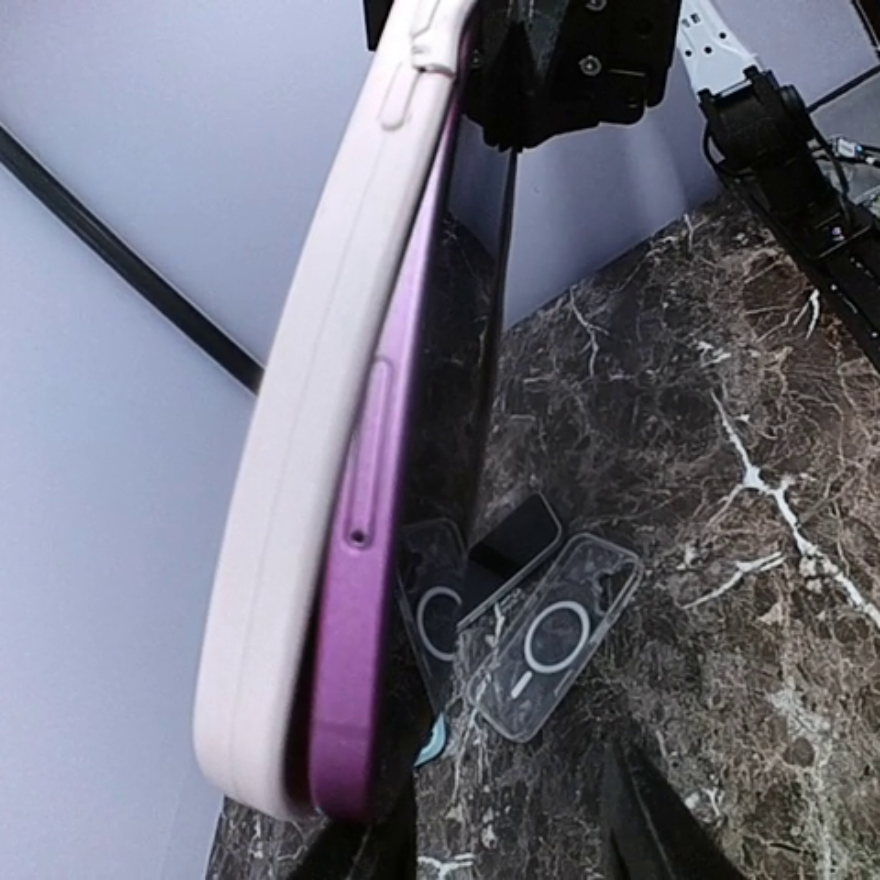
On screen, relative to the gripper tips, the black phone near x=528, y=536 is higher.
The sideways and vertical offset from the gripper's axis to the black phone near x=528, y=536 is 2 cm to the right and 19 cm down.
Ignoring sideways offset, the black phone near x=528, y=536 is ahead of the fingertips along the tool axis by 37 cm.
